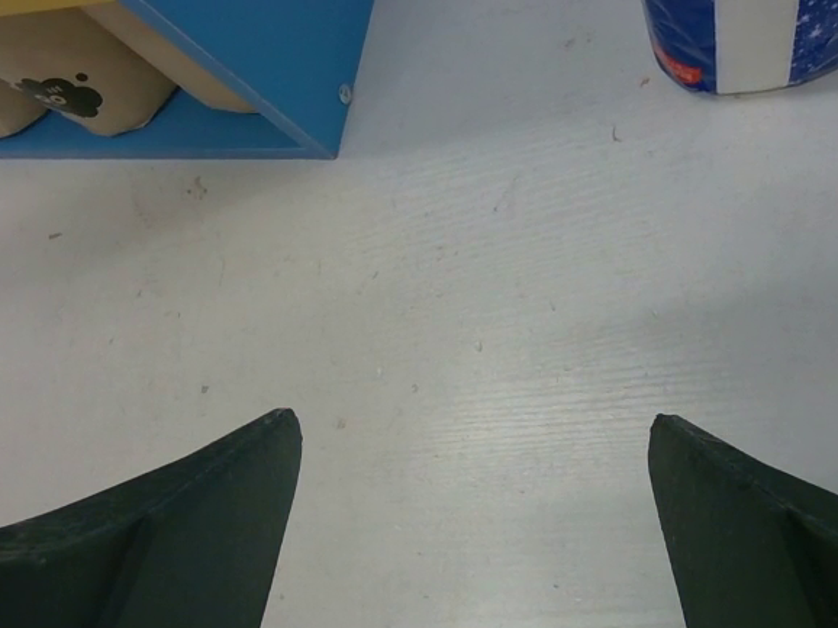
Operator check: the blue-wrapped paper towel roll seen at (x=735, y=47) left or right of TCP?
Right.
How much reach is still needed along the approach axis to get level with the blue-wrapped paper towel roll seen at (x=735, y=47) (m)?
0.163 meters.
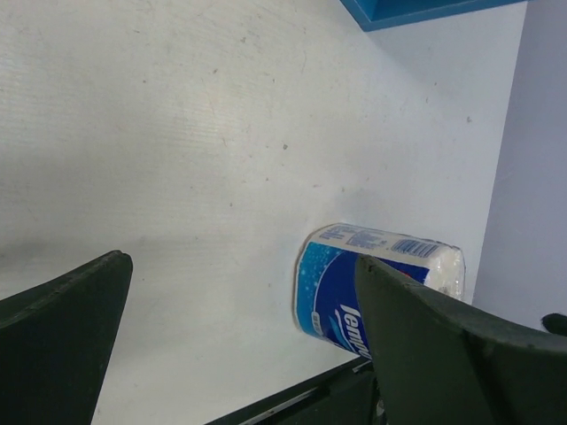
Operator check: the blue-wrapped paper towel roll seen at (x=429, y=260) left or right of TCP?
Right.
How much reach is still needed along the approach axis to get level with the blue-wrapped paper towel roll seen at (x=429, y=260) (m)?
0.070 meters.
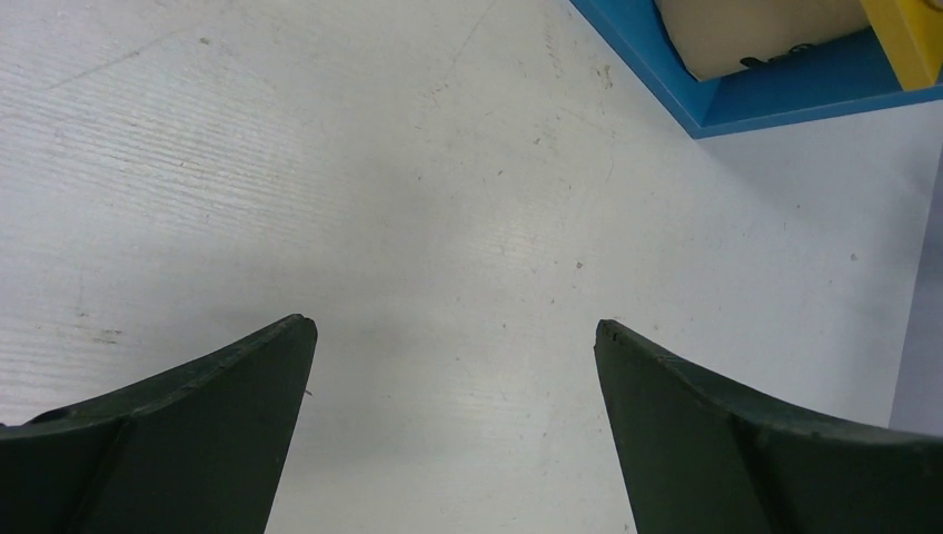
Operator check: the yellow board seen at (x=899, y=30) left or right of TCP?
Right.
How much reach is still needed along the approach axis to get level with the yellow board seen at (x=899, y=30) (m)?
0.154 meters.
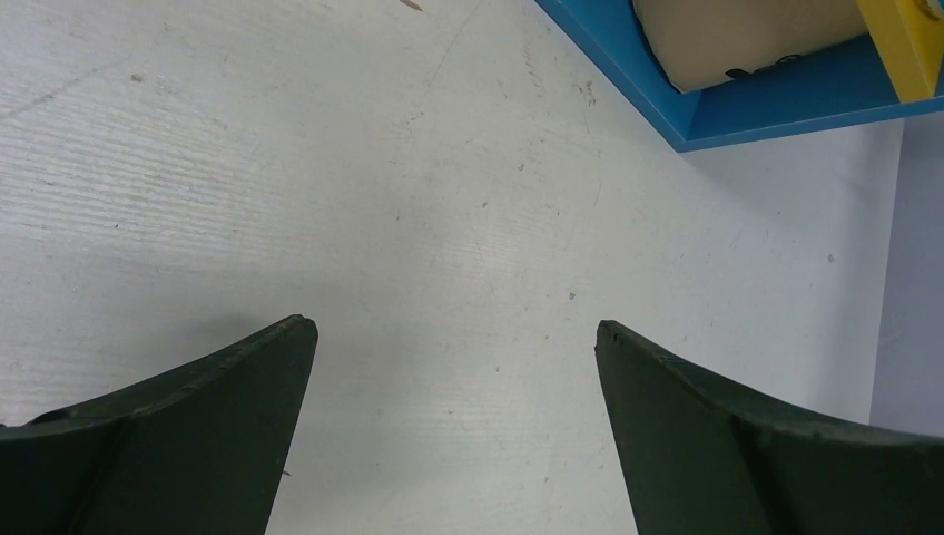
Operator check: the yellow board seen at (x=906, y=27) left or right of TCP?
Right.
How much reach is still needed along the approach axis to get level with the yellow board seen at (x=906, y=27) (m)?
0.136 meters.
